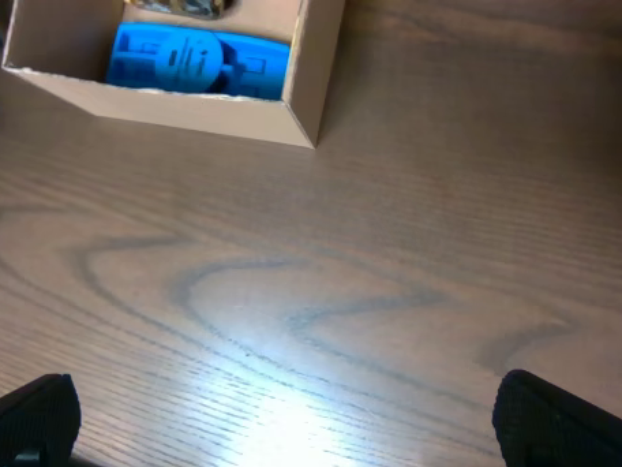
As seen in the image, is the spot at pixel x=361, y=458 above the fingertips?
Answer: no
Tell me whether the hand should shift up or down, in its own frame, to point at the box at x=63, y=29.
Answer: up
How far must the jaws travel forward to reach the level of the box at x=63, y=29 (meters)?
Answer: ~0.280 meters
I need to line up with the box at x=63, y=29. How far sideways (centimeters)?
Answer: left: 16.0 centimeters
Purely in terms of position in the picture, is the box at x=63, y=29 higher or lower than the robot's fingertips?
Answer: higher
